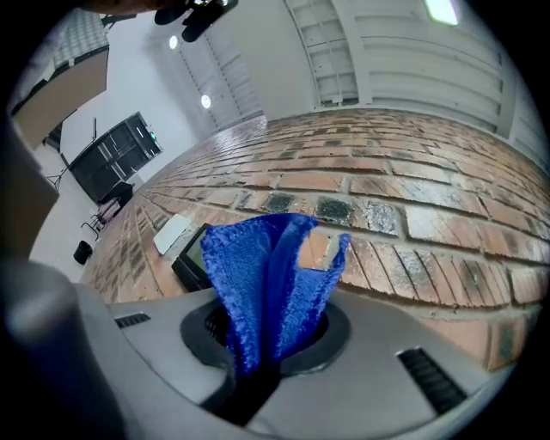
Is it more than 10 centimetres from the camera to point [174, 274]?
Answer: yes
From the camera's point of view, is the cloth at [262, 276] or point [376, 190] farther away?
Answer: point [376, 190]
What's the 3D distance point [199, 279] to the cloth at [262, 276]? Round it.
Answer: 10 centimetres
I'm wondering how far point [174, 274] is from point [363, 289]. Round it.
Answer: 24 centimetres
